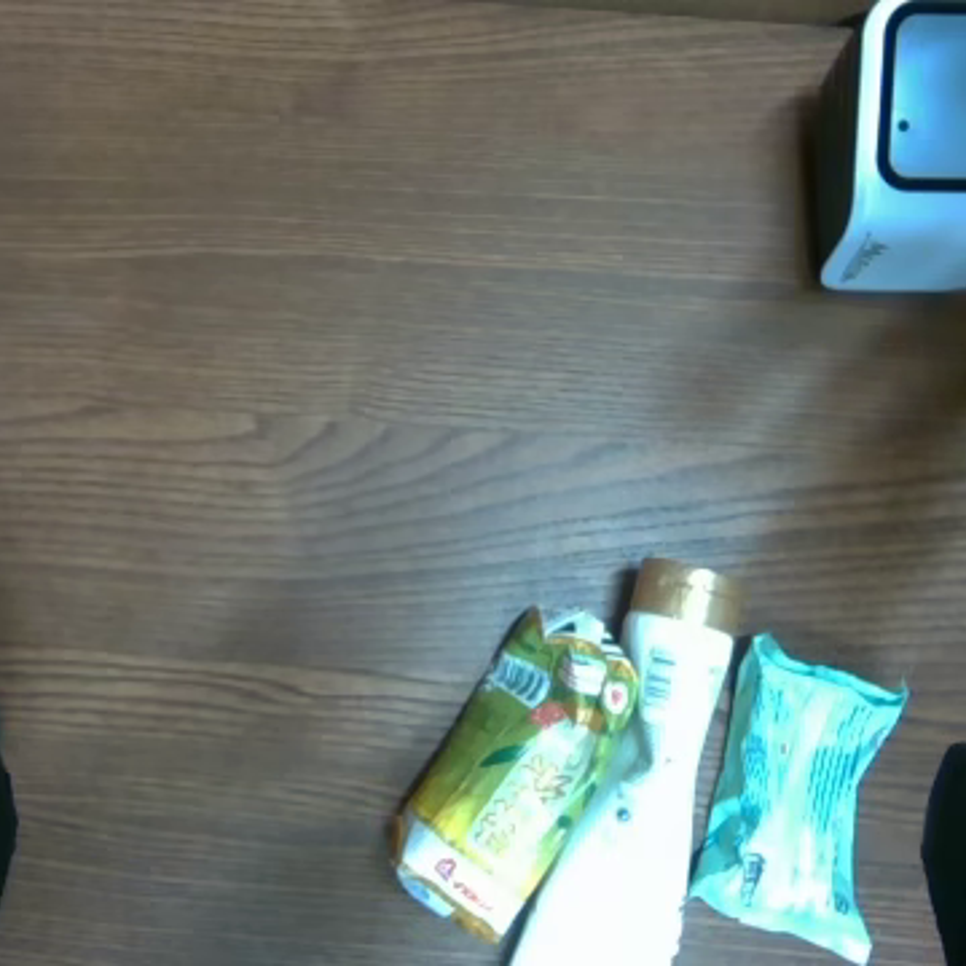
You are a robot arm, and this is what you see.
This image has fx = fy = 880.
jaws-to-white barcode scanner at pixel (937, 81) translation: Right by 223 millimeters / up by 64 millimeters / forward by 370 millimeters.
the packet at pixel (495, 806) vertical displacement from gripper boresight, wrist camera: Down by 205 millimeters.
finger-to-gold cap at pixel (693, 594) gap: 298 millimeters.
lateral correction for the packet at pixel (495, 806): Right.
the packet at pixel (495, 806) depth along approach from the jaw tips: 194 millimeters.
